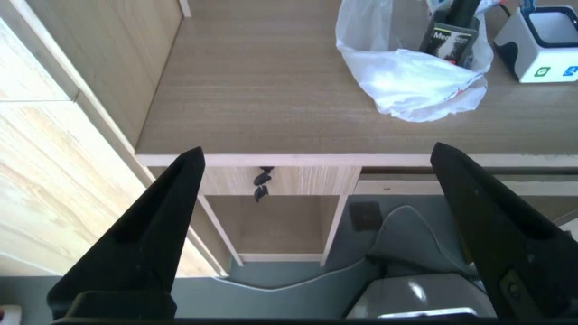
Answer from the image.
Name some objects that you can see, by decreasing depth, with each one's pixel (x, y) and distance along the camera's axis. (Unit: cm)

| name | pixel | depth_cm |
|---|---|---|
| white plastic bag | [378, 41] | 50.1 |
| black bottle | [451, 35] | 40.8 |

